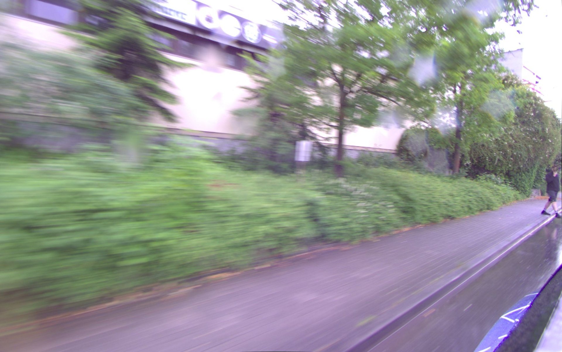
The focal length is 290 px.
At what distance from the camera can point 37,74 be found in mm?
4433

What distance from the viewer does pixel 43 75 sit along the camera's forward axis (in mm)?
4494

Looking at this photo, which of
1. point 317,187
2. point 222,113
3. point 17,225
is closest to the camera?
point 17,225

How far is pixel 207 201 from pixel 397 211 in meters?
4.60

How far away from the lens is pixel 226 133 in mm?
10471

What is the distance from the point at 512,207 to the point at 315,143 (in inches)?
355

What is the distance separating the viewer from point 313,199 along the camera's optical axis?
5.23 m

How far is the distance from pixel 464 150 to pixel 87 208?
19.1 m

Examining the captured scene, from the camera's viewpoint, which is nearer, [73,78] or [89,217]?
[89,217]

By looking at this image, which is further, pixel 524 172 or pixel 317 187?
pixel 524 172

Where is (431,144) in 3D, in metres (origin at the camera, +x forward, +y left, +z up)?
(16.84, -8.92, 1.58)

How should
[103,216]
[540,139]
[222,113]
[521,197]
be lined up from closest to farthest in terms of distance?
1. [103,216]
2. [222,113]
3. [521,197]
4. [540,139]

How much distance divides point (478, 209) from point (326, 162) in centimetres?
583

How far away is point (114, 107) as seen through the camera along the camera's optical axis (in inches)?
206

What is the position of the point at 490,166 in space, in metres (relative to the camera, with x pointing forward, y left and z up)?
(17.96, -13.17, 0.36)

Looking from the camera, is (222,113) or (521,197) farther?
(521,197)

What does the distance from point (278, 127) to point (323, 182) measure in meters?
2.13

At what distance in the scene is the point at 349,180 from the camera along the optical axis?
24.9 feet

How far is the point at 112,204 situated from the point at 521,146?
871 inches

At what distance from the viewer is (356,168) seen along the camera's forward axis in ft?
34.8

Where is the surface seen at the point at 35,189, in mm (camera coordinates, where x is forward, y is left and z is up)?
(2672, 2223, -144)

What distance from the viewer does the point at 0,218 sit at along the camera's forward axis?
2.51 meters

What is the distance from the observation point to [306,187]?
5467mm
